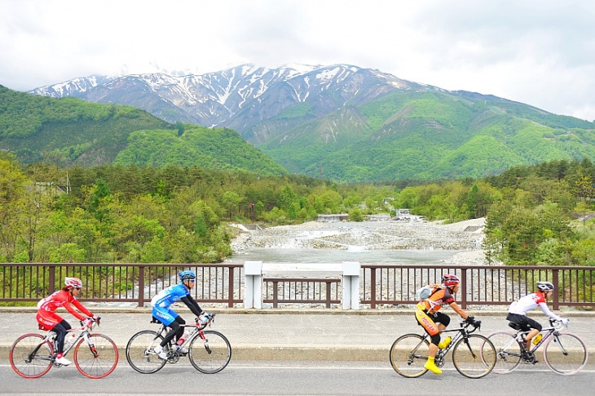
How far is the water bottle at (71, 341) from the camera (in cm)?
770.7
